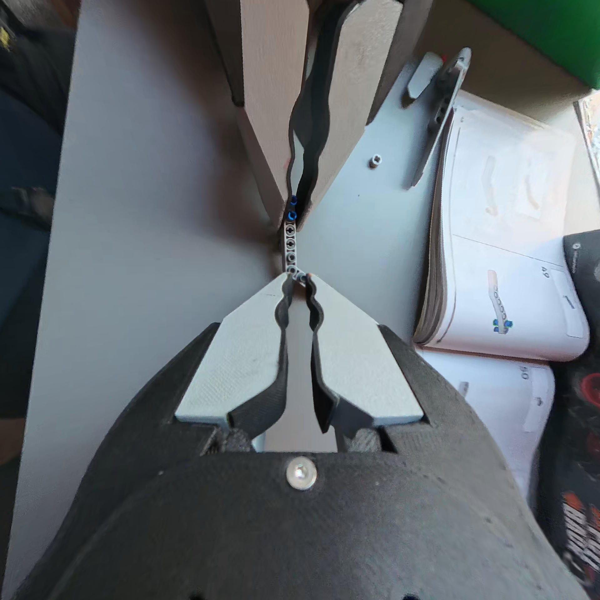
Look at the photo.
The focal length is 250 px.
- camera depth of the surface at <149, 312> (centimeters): 15.3
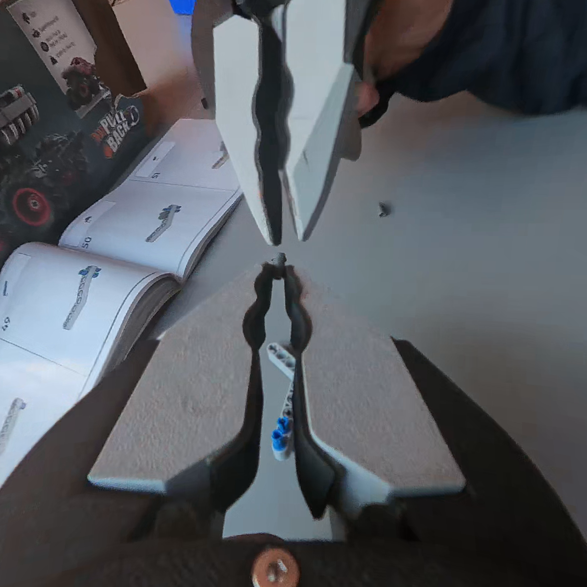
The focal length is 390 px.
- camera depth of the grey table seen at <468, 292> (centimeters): 21.9
